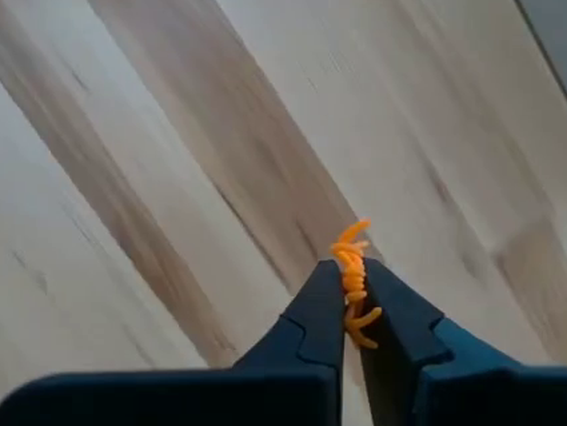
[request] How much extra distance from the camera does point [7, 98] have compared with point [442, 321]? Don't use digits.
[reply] Ninety-nine millimetres
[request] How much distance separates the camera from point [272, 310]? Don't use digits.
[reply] One hundred eighty-seven millimetres
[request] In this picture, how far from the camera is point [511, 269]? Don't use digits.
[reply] Two hundred five millimetres
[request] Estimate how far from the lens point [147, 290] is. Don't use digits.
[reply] One hundred eighty millimetres
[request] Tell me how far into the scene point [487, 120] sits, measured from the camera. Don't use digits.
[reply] Two hundred one millimetres
